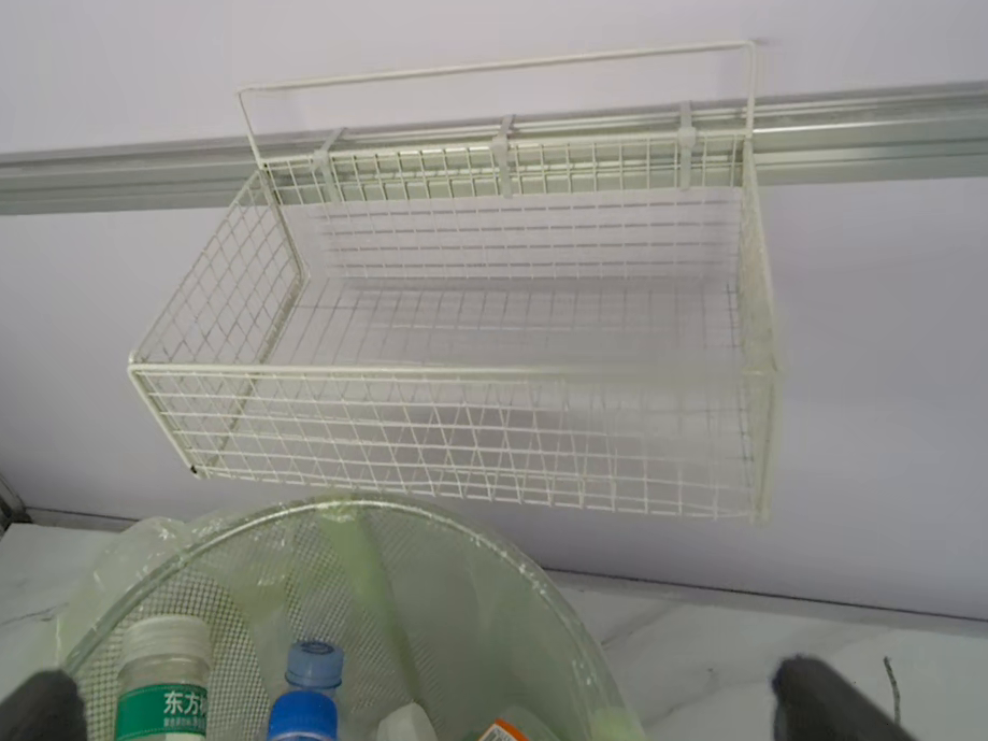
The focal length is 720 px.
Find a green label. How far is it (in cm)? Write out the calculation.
Location: (168, 707)
Edge pixels: (116, 716), (207, 707)
Span in the image = sqrt((207 - 116)**2 + (716 - 707)**2) = 91 px
Physical span ~ 3.8 cm
Distance from the camera = focal length * physical span / span in the image = 720 * 3.8 / 91 = 30.1 cm
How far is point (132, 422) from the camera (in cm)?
67.3
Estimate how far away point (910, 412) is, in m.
0.450
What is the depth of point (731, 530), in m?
0.559
